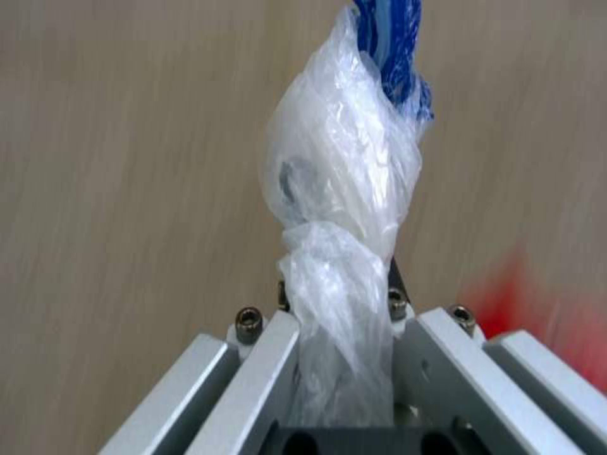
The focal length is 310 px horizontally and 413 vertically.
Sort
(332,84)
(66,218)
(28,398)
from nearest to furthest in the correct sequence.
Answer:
(332,84) < (28,398) < (66,218)

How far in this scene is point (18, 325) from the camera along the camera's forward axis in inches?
7.48

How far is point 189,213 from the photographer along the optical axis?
23.9 centimetres

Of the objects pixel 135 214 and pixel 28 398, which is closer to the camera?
pixel 28 398

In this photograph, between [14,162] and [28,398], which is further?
[14,162]

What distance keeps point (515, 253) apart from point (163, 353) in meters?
0.26

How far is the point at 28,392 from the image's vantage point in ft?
0.57

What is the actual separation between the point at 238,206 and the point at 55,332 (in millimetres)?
132

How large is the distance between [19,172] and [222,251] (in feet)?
0.60

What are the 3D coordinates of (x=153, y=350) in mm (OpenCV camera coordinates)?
(-91, 56, 185)

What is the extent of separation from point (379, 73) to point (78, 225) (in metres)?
0.23

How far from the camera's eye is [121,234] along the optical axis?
0.742 feet

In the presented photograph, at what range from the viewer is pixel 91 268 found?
211 mm

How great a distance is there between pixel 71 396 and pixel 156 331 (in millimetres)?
50

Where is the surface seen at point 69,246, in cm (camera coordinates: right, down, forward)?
(-16.8, 1.1, 21.9)

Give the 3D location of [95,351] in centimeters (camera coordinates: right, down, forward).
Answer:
(-12.6, 5.7, 18.4)

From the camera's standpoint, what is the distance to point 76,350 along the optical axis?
18.4 cm

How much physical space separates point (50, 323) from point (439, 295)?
0.26 m

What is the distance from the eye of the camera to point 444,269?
0.759ft

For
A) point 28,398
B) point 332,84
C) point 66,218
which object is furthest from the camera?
point 66,218

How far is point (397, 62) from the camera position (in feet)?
0.37

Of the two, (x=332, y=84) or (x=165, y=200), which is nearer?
(x=332, y=84)

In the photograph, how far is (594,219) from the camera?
10.18 inches
